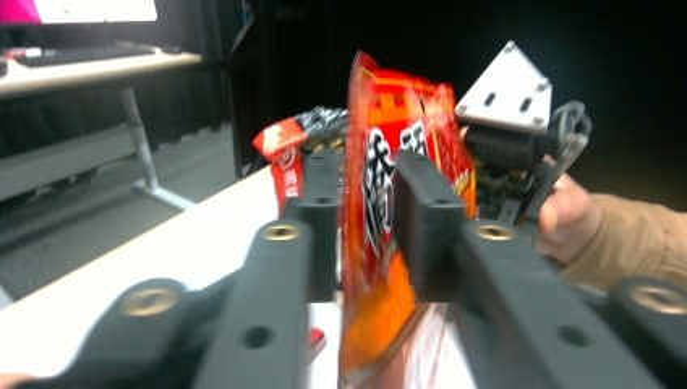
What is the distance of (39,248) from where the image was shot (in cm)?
149.2

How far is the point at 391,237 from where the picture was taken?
0.12 meters

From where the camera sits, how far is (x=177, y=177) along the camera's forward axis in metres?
2.06

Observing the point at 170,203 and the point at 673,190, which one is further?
the point at 170,203

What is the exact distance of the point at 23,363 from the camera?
34.8cm

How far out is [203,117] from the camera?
261.3 centimetres

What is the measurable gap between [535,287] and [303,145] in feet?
1.15

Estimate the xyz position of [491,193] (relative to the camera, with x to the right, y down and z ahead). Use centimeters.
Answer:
(10.5, -0.1, 24.8)

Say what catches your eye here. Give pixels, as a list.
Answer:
- film [381, 201]

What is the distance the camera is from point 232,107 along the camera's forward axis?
59.63 inches

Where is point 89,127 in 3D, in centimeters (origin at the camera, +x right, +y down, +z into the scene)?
(-137.1, -36.6, 188.7)

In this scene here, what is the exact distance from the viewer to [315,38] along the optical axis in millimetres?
1275

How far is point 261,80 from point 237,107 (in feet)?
0.53

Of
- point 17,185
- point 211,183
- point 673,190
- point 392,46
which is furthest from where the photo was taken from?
point 211,183

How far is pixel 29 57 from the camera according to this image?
3.905ft

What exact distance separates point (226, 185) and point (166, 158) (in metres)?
0.60

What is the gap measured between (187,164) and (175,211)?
53.7cm

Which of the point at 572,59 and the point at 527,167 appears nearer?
the point at 527,167
